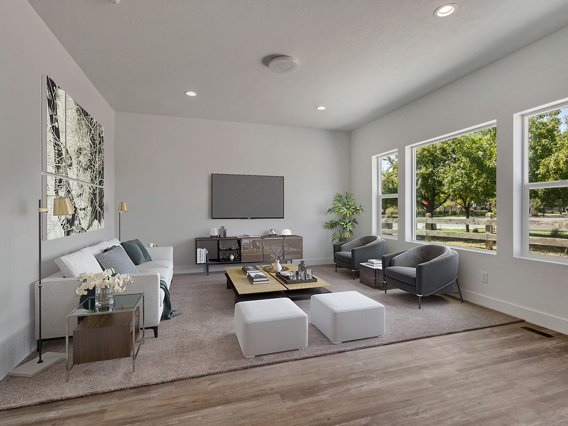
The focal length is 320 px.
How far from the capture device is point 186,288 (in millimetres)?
4787

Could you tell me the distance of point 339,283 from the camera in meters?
5.01

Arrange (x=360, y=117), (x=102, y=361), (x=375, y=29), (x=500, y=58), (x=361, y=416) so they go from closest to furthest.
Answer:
(x=361, y=416)
(x=102, y=361)
(x=375, y=29)
(x=500, y=58)
(x=360, y=117)

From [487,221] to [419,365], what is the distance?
249 centimetres

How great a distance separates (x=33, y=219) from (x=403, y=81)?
4379 millimetres

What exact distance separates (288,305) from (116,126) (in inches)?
187

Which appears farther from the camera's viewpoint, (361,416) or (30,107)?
(30,107)

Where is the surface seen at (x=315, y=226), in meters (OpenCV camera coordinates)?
(0.69, 0.29, 6.74)

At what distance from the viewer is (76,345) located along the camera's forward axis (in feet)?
7.25

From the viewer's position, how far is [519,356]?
2.47 meters

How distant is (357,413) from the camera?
1.82 m

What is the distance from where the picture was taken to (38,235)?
271cm

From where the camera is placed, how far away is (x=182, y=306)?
3.90 meters

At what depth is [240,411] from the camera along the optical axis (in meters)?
1.85

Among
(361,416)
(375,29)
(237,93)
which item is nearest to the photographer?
(361,416)

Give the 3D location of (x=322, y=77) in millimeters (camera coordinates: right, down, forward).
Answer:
(507, -1763, 4100)

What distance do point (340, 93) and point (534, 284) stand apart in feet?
11.1

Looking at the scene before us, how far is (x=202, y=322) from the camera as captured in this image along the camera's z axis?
131 inches

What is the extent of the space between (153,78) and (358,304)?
3732mm

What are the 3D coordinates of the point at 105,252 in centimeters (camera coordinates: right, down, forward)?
(-204, 45, 367)

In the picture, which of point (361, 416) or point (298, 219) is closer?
point (361, 416)

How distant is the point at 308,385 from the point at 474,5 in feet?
10.7

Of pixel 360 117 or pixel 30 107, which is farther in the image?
pixel 360 117
